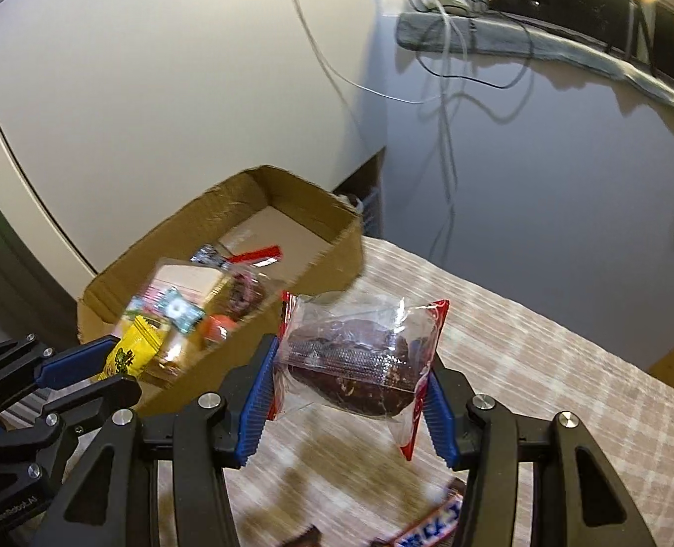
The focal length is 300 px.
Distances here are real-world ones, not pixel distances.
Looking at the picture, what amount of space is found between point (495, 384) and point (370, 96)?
57.2cm

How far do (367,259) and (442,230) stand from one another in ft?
1.719

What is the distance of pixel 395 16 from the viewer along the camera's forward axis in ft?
1.392

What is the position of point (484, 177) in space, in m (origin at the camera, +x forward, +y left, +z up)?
(0.569, -0.312, 0.201)

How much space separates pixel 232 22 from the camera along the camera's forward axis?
0.263 m

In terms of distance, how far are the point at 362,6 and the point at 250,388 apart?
0.616 metres

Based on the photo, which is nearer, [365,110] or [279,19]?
[279,19]

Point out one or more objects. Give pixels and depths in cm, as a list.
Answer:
- checked tablecloth (563, 372): 18.9 cm
- box (310, 268): 21.4 cm

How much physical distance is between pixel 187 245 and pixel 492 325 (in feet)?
1.040

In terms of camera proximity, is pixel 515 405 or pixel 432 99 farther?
pixel 432 99

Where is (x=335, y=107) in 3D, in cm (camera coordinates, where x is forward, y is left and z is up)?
(49.0, 0.4, 29.8)

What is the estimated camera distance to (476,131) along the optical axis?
510mm

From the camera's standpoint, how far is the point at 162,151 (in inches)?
11.41

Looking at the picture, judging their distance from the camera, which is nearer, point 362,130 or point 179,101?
point 179,101

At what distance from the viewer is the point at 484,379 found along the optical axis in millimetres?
203

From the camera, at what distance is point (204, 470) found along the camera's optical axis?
2.04 inches

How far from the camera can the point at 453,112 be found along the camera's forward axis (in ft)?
1.693

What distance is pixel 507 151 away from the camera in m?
0.494
